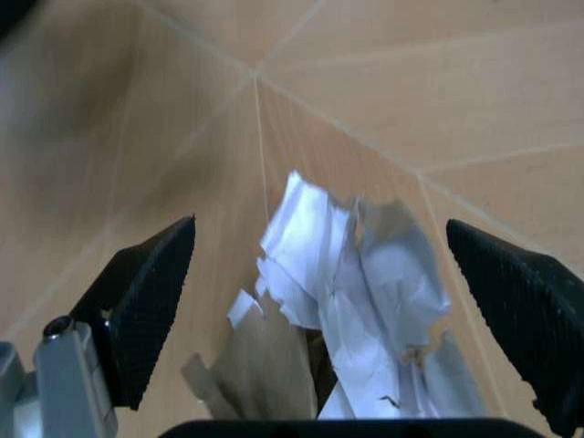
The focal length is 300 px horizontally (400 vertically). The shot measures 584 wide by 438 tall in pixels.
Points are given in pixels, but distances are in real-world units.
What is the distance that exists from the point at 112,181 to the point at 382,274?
0.26m

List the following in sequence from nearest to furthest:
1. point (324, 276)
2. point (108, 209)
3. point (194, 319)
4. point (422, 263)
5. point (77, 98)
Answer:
point (422, 263)
point (324, 276)
point (194, 319)
point (108, 209)
point (77, 98)

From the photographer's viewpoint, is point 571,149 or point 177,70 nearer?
point 571,149

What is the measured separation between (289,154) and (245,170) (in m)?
0.04

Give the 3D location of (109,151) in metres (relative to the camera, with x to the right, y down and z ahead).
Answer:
(-0.184, -0.054, 0.298)

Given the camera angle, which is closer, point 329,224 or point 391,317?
point 391,317

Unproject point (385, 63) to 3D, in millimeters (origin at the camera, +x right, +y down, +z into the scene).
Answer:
(111, -135, 333)

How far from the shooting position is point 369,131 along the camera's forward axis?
0.29m

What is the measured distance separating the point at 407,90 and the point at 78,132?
35.4 cm

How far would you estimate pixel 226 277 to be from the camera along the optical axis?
0.764 feet

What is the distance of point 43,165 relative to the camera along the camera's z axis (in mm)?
294

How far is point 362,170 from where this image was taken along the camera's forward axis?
0.887 ft

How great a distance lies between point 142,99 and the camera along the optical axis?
329 millimetres

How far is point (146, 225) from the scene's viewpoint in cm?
25.8

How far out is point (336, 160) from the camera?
27.7 centimetres

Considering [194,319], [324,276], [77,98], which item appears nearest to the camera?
[324,276]

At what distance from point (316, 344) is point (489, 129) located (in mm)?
249

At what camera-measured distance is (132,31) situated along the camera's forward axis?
0.39m

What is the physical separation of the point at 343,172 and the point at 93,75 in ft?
1.03

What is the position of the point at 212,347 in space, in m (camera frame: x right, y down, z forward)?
(-0.055, 0.068, 0.210)

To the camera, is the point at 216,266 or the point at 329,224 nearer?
the point at 329,224

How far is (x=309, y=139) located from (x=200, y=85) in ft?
0.46

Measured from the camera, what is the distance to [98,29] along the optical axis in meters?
0.39
